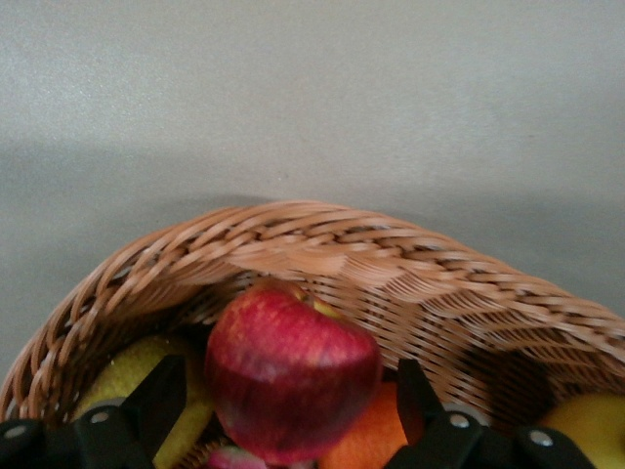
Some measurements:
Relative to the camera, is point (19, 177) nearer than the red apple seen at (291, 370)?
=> Nope
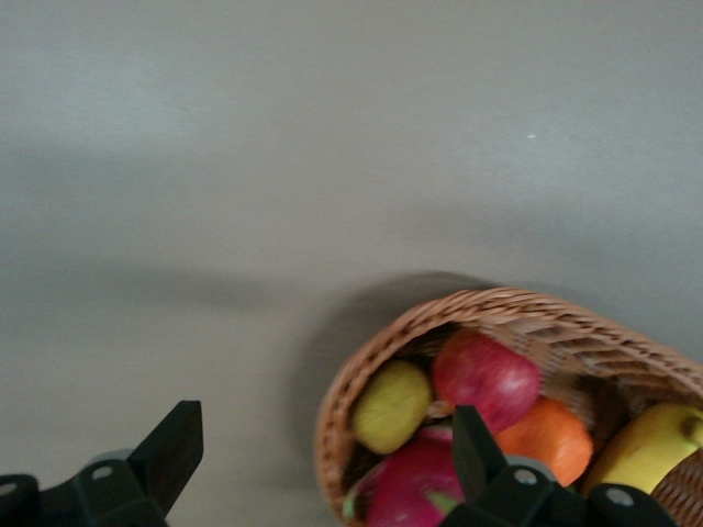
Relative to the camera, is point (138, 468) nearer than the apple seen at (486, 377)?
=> Yep
